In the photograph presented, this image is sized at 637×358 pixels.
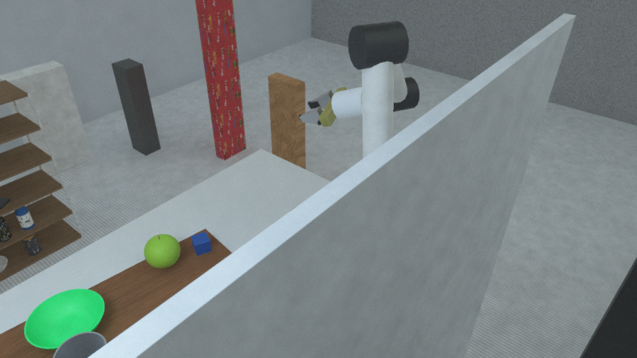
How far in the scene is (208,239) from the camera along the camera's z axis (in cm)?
113.6

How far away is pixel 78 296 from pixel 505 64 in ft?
3.13

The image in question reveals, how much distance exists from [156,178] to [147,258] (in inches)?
69.93

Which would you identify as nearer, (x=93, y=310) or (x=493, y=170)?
(x=493, y=170)

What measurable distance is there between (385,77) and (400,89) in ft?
0.54

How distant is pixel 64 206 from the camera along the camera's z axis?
2.25m

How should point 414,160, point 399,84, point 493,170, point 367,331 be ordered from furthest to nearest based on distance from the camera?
point 399,84 → point 493,170 → point 367,331 → point 414,160

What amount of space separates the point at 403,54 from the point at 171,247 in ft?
2.28

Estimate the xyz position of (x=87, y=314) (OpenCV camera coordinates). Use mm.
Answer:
(-498, 291, 988)

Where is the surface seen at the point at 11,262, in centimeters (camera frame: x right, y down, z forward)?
(-144.1, 39.1, 215.3)

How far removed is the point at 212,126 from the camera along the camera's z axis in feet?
9.25

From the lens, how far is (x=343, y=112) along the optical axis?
1034mm

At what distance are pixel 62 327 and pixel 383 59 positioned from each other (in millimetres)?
845

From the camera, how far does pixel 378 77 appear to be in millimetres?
729

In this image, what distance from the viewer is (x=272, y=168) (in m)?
1.47

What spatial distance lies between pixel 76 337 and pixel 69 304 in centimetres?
18.9

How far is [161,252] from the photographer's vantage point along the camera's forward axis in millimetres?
1062

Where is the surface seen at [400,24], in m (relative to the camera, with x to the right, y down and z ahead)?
(0.128, -0.241, 0.717)

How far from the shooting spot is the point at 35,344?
2.894 ft

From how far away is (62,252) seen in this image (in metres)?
2.23

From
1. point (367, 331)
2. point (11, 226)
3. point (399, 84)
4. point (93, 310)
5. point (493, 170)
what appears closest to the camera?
point (367, 331)

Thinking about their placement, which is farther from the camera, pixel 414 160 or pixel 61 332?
pixel 61 332
